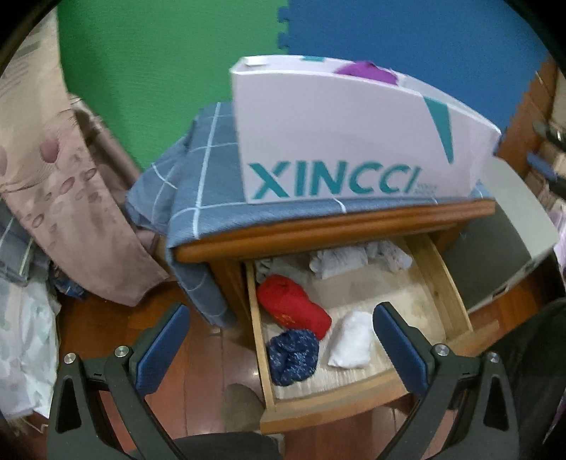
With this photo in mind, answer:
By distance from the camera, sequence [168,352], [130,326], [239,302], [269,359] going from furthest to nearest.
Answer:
1. [130,326]
2. [239,302]
3. [269,359]
4. [168,352]

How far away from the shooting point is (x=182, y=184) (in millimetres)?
218

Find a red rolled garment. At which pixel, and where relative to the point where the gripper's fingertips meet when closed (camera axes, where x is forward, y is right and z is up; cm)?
(294,306), offset (16.1, 1.7, -5.6)

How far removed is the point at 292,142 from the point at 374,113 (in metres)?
0.066

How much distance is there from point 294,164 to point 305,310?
20.7 centimetres

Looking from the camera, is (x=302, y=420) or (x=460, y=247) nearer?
(x=302, y=420)

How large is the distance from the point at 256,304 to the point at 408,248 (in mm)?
363

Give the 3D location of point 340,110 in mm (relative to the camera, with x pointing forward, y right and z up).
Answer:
(130, 41, 91)

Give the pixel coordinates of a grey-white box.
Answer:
(509, 219)

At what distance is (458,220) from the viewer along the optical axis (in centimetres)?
22.3

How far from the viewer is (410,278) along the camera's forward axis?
39.8 centimetres

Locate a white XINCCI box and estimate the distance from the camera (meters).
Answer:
[336, 142], 0.151 meters

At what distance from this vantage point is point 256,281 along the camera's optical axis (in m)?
0.330

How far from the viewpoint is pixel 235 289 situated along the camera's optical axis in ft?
1.044

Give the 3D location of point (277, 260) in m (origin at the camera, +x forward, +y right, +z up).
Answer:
(0.340, -0.006, -0.031)

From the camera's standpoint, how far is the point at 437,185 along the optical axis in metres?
0.194

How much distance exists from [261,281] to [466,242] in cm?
49.3

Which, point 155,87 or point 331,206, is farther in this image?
point 155,87

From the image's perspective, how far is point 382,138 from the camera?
0.148 meters

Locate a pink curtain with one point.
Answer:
[64,184]

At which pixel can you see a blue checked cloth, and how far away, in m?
(198,184), 0.212 m

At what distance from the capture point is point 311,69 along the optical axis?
26.6 cm
